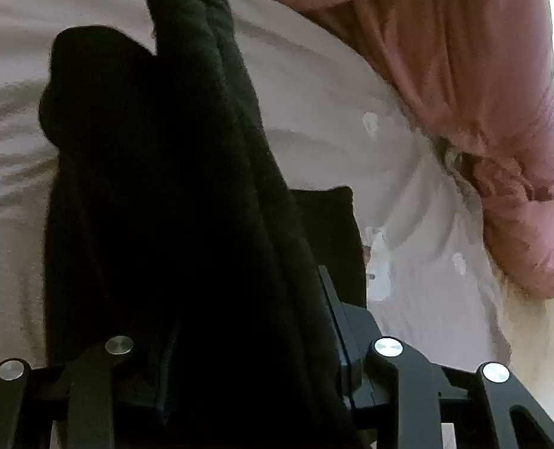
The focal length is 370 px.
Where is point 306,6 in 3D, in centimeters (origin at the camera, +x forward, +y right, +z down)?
(43.4, 4.5, -29.2)

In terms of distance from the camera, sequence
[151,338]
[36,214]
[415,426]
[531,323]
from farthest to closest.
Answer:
[531,323]
[36,214]
[151,338]
[415,426]

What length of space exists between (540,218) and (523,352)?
0.841ft

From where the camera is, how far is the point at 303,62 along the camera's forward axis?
1.463ft

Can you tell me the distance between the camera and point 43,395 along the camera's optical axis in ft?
0.20

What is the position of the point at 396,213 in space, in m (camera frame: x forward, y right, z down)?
(0.437, 0.148, -0.012)

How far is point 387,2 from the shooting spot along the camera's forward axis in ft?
1.60

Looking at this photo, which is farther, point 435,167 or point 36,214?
point 435,167

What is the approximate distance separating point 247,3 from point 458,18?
313 mm

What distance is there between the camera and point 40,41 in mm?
217

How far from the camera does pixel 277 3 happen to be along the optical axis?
41.3cm

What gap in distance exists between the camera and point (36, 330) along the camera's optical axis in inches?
6.44

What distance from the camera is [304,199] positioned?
313 mm

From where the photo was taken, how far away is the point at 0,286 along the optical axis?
0.16 m

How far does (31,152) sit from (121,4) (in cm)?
19.3

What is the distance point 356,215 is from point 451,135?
0.32 meters

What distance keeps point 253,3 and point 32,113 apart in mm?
312

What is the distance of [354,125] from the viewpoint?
46.2 cm

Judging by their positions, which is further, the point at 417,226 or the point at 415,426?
the point at 417,226

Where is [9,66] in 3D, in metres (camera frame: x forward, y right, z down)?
(0.196, -0.193, -0.111)

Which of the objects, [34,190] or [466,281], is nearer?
[34,190]

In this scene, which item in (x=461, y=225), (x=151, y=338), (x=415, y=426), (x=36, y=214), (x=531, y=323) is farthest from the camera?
(x=531, y=323)

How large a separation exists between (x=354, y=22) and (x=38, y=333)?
57.9 cm
